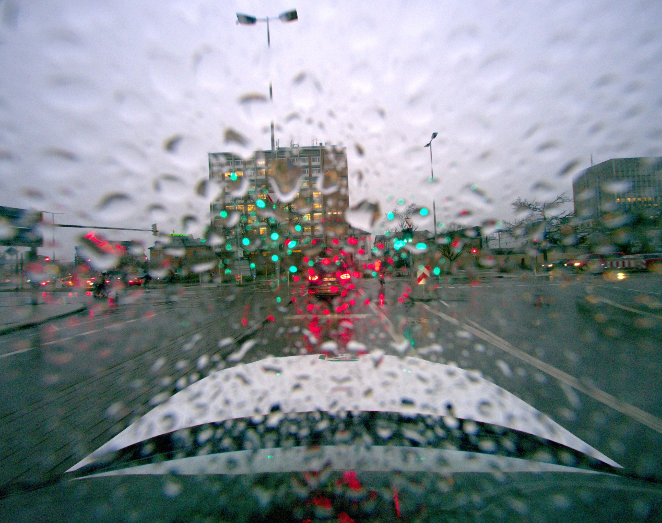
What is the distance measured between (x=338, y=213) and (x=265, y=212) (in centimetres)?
6736

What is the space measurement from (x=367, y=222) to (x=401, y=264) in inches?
159

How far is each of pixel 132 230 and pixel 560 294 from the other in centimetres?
2913

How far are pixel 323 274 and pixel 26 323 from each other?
396 inches

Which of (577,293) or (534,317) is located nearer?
(534,317)

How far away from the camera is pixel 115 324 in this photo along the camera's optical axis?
7397mm

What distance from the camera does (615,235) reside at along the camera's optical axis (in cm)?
5241

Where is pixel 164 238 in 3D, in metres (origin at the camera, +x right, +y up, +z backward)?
(-35.56, 4.32, -51.47)

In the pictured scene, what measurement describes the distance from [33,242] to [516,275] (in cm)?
3482

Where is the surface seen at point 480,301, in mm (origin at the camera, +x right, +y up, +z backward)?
(5364, -1521, -9195)

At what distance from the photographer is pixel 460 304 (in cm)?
958

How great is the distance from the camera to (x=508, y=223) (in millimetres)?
44480

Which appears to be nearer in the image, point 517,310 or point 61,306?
point 517,310

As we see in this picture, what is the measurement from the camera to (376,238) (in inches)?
541

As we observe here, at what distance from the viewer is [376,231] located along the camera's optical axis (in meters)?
13.7

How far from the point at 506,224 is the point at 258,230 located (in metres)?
48.2

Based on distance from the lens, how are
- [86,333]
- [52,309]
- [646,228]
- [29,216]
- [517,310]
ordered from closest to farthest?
1. [86,333]
2. [517,310]
3. [52,309]
4. [29,216]
5. [646,228]

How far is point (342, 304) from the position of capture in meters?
9.56

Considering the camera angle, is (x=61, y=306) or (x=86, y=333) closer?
(x=86, y=333)

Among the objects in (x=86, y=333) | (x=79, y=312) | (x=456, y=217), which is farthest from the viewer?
(x=79, y=312)

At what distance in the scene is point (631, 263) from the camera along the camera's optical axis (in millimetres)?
19635

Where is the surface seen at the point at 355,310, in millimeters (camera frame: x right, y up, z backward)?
(763, -1931, -9593)

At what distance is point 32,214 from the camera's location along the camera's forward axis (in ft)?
52.0
